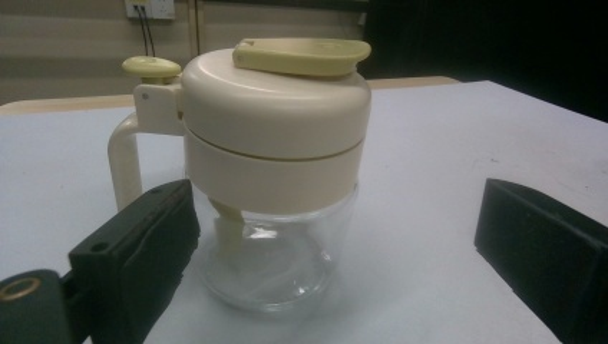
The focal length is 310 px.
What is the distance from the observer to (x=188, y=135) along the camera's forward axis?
0.401ft

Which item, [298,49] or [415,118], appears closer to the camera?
[298,49]

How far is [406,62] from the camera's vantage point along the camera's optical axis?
1345 millimetres

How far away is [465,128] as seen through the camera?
41.5 centimetres

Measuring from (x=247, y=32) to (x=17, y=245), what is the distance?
1413 mm

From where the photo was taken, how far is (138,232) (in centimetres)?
6.6

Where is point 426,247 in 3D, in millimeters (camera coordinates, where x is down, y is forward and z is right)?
(54, 222, 87)

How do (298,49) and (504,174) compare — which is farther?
(504,174)

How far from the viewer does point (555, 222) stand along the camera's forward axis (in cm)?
6.6

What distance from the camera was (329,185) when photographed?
4.85 inches

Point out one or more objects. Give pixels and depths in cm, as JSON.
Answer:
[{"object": "cream lid", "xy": [277, 113], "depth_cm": 10.5}, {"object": "side handle", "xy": [125, 162], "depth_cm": 13.9}]

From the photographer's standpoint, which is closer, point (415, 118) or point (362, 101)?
point (362, 101)

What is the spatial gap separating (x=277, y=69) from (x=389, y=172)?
0.675 ft

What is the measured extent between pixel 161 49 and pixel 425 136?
1244mm

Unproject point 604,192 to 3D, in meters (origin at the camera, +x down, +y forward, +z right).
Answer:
(0.021, 0.317, 0.308)

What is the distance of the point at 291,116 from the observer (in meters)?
0.105

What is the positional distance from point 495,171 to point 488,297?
0.178m

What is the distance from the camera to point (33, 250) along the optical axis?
0.180 m
